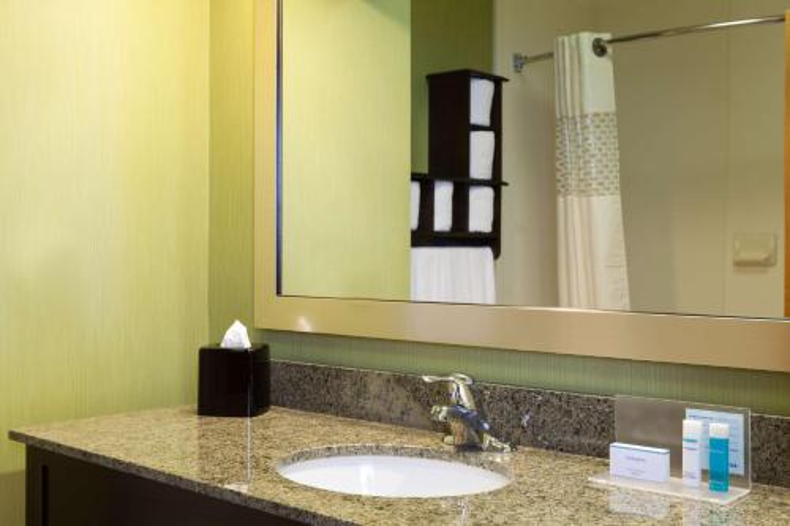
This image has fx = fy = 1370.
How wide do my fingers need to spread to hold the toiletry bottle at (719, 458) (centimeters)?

3.2cm

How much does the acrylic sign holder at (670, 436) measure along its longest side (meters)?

0.251m

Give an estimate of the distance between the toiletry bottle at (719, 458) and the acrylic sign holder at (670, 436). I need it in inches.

5.2in

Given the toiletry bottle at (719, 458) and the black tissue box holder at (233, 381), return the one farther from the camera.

The black tissue box holder

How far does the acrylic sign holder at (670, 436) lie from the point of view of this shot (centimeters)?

241.3cm

